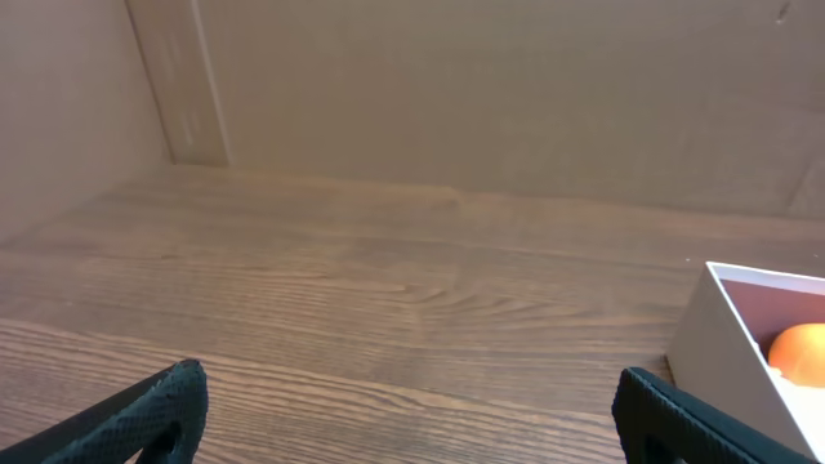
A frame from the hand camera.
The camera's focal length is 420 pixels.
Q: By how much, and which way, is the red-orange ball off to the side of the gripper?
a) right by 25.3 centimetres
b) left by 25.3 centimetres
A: a) right by 25.3 centimetres
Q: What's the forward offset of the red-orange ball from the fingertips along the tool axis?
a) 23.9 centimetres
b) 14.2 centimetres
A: b) 14.2 centimetres
